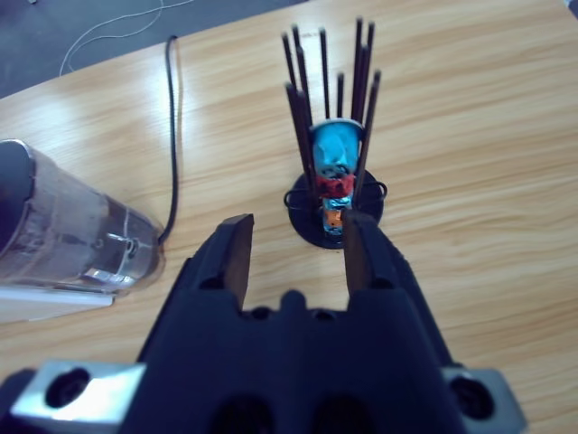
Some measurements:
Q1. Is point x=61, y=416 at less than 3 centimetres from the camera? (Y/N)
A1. N

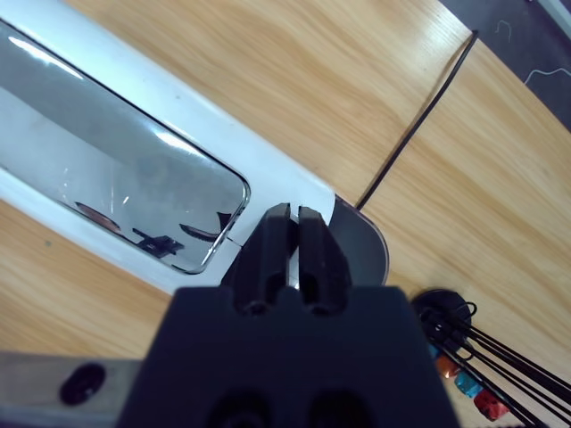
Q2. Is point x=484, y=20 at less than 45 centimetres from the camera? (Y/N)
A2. N

